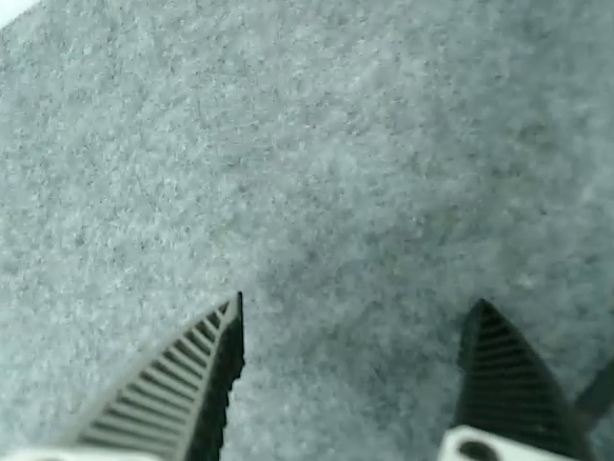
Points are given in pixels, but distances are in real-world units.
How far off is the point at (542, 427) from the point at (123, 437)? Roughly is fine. 7 cm.
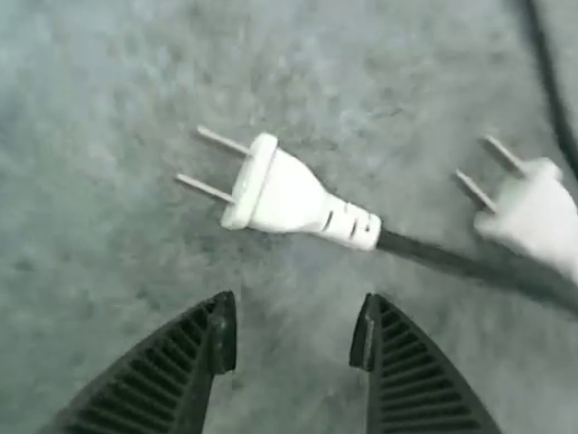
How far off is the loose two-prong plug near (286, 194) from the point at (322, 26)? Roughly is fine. 6 cm.
